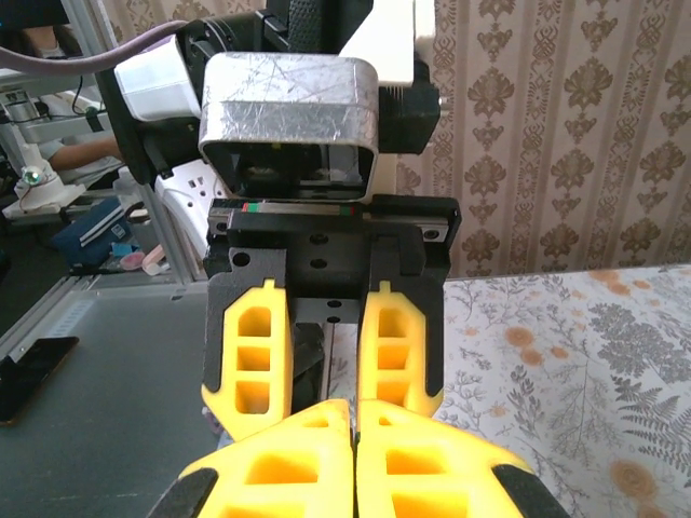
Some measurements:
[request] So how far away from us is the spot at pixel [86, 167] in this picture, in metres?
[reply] 1.336
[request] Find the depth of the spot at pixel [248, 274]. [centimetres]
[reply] 14.4
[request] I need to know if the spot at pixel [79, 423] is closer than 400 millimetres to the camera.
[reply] no
